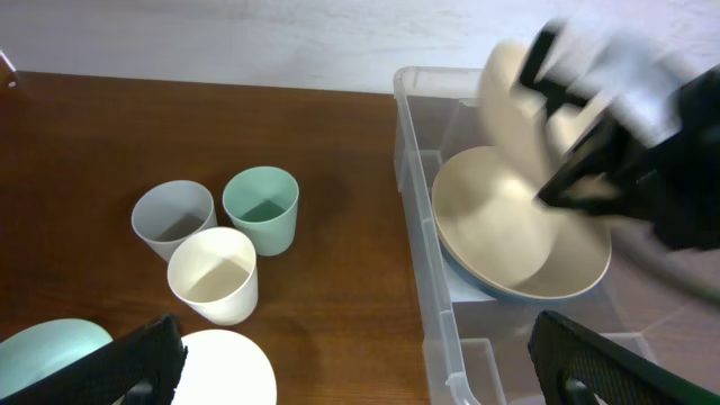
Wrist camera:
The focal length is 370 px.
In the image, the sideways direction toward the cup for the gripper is left.
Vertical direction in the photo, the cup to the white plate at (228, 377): down.
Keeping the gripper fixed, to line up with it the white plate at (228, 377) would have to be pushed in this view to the right.
